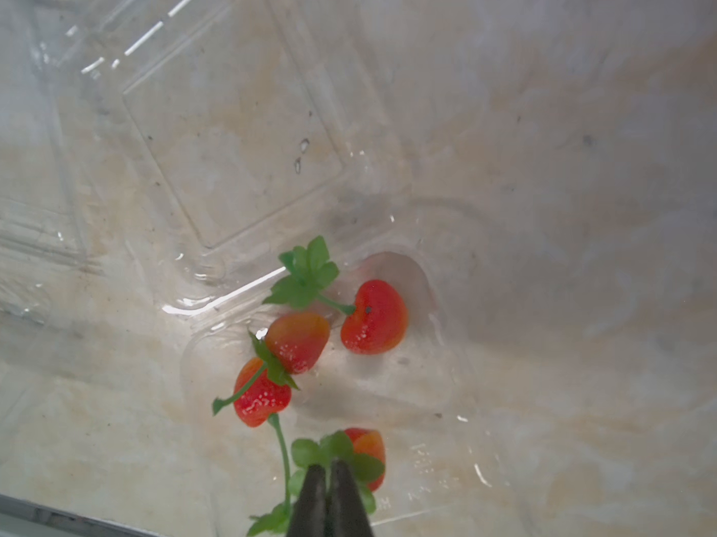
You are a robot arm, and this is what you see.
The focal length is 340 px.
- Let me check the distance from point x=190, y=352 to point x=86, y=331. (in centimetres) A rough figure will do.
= 5
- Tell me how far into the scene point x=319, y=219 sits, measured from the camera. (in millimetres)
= 128
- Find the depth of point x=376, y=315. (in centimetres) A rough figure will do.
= 12
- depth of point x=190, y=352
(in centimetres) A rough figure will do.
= 15
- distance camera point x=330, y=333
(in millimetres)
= 140
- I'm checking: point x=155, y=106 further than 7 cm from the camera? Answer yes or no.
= Yes
